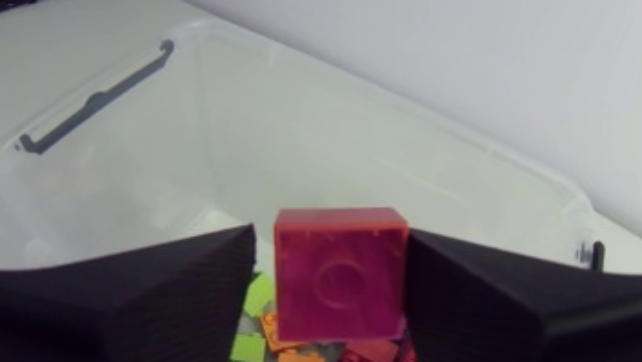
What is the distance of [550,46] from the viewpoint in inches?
14.33

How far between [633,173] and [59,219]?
55.2 cm

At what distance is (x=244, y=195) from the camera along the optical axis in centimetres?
34.0

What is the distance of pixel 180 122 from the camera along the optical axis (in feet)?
0.94

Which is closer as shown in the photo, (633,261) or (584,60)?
(584,60)

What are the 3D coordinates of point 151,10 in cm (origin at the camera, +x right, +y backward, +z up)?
(-27.9, -59.2, 27.1)

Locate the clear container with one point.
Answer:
(128, 110)

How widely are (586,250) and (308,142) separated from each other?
17.9cm

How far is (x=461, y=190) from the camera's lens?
231 mm

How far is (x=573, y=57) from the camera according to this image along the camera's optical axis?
13.98 inches

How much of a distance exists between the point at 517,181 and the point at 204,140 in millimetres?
227

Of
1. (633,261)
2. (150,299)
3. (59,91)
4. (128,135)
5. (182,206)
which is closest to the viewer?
(150,299)

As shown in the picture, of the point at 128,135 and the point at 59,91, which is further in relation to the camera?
the point at 59,91

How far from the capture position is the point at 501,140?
0.47 meters

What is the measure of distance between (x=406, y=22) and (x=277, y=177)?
0.862ft

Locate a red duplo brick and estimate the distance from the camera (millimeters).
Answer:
(341, 266), 114 millimeters

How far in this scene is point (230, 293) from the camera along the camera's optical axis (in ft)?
0.33

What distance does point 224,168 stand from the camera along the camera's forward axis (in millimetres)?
329

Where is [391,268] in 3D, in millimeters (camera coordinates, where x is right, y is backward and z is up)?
(20, -114, -25)
